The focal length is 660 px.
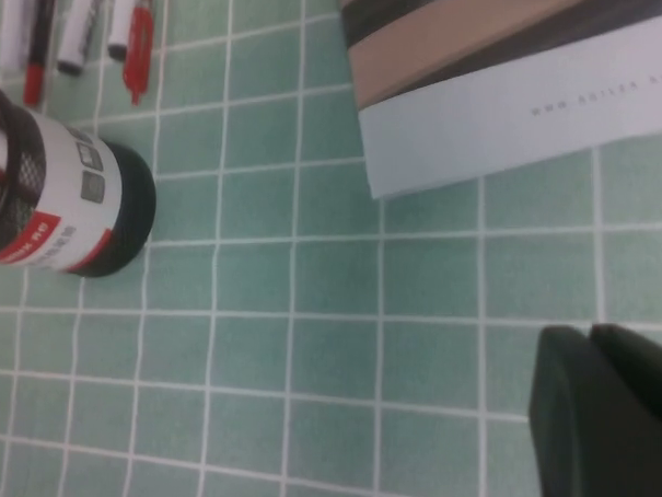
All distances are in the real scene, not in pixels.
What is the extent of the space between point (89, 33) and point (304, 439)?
0.946ft

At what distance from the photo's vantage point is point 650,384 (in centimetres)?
9.5

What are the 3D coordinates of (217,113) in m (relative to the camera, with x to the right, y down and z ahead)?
(-0.064, -0.076, 0.373)

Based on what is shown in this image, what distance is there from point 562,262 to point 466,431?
0.276ft

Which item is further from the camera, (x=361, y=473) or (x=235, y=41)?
(x=235, y=41)

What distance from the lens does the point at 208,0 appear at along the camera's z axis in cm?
38.9

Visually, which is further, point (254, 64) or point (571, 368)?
point (254, 64)

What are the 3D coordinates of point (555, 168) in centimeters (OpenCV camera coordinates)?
(9.7, -3.5, 29.0)

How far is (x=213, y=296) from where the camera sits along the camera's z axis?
1.167 ft

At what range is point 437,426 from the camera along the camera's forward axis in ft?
0.971

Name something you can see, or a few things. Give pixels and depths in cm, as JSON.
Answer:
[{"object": "holder", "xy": [73, 217], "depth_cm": 32.5}, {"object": "pen", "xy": [139, 38], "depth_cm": 39.5}]

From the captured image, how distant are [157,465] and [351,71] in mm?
233

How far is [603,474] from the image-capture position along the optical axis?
0.077 meters

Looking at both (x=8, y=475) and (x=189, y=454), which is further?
(x=8, y=475)

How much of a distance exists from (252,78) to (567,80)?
0.545 feet

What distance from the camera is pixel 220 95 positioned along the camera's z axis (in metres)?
0.374

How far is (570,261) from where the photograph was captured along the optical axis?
0.282 metres

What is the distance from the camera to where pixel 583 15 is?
0.292 meters
